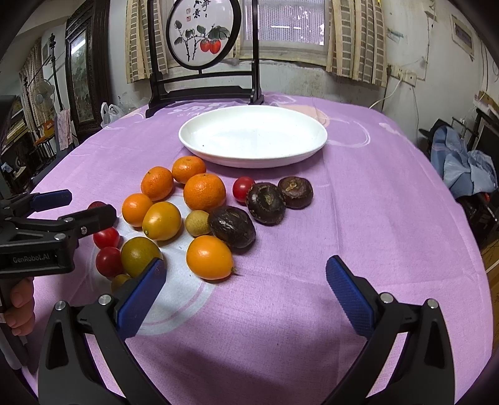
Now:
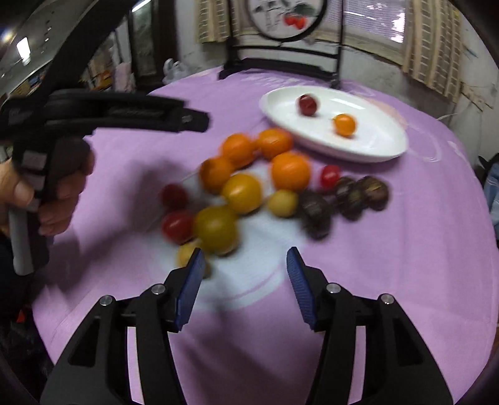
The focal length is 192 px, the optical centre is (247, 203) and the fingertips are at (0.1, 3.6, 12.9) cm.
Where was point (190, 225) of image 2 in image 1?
[119, 259]
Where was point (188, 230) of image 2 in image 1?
[119, 264]
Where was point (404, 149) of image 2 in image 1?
[323, 143]
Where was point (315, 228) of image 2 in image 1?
[231, 240]
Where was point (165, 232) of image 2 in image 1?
[97, 270]
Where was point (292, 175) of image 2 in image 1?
[202, 195]
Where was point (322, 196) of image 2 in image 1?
[239, 207]
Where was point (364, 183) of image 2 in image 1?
[282, 185]
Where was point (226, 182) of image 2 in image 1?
[145, 214]
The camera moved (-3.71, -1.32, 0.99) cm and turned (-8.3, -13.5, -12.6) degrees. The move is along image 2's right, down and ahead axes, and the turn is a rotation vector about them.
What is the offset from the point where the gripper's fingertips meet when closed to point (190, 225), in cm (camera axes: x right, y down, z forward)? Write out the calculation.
Same point in image 1: (119, 259)
Lens distortion: too large to triangulate
Depth ≈ 15.9 cm
Right of the camera ≈ -4.9 cm
Down from the camera ≈ 1.9 cm
Offset = (right, down, depth) − fingertips = (-4.9, 1.9, 15.9) − (0.1, 3.6, 12.9) = (-5.0, -1.7, 3.0) cm
Would the fingertips close on that exact spot? no
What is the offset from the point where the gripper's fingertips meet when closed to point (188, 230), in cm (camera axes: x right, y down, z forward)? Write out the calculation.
Same point in image 1: (119, 264)
Lens distortion: too large to triangulate
Depth ≈ 15.8 cm
Right of the camera ≈ -5.0 cm
Down from the camera ≈ 2.3 cm
Offset = (right, down, depth) − fingertips = (-5.0, 2.3, 15.8) − (0.1, 3.6, 12.9) = (-5.1, -1.3, 2.9) cm
Would the fingertips close on that exact spot? no
